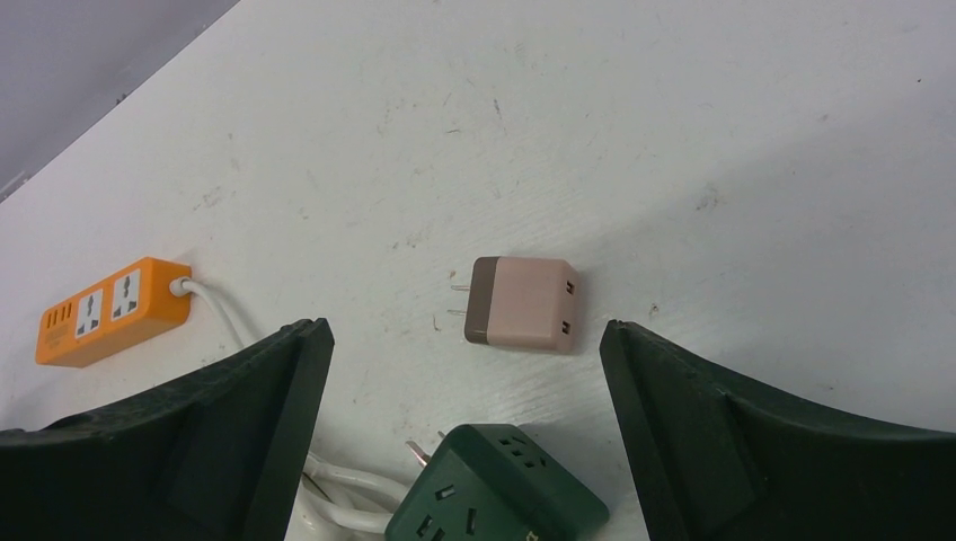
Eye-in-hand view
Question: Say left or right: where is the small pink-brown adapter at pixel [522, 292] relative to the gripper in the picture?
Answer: right

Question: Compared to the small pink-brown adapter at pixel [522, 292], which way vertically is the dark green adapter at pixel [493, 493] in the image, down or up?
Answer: down

